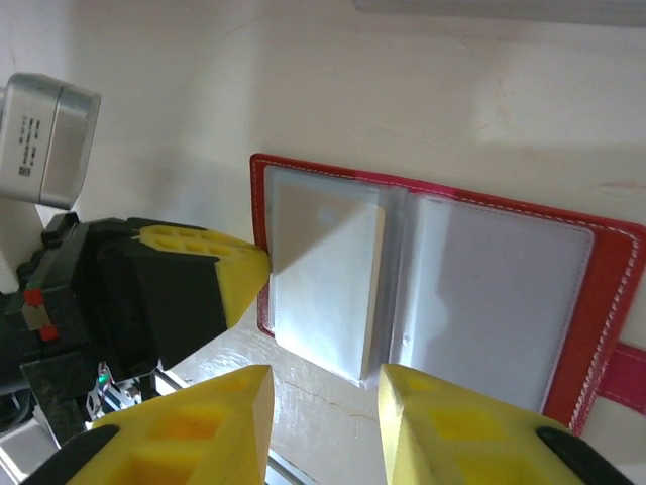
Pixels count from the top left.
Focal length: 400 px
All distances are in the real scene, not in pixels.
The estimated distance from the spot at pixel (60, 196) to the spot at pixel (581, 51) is 18 cm.
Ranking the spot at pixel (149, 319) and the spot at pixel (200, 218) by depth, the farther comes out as the spot at pixel (200, 218).
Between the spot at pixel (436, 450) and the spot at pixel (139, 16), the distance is 26 cm.
